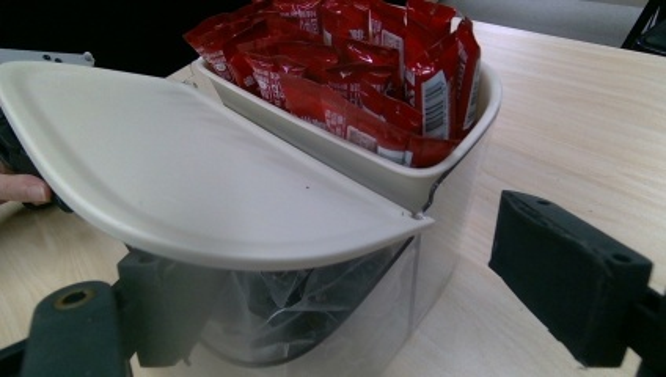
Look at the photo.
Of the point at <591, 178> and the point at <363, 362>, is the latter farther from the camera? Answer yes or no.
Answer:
No
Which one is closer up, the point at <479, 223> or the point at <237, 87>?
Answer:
point at <237, 87>
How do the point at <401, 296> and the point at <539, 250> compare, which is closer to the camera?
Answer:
point at <539, 250>
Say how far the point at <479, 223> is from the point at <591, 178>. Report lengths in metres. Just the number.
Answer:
0.096
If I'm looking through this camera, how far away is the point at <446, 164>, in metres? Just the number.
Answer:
0.111
